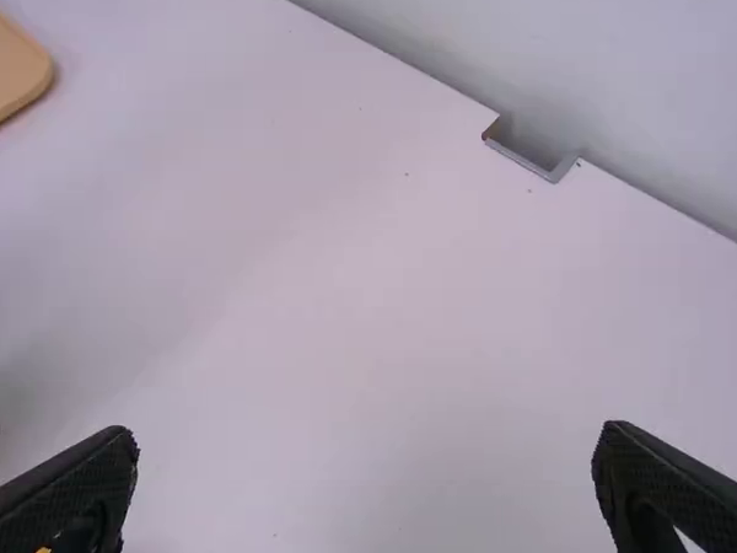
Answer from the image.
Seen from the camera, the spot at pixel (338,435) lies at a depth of 26.6 cm.
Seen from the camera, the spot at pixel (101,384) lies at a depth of 28.6 cm.
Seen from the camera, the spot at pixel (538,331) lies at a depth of 28.7 cm.
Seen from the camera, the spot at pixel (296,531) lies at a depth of 24.7 cm.
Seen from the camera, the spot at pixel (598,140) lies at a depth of 34.7 cm.
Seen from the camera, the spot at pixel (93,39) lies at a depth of 42.5 cm.
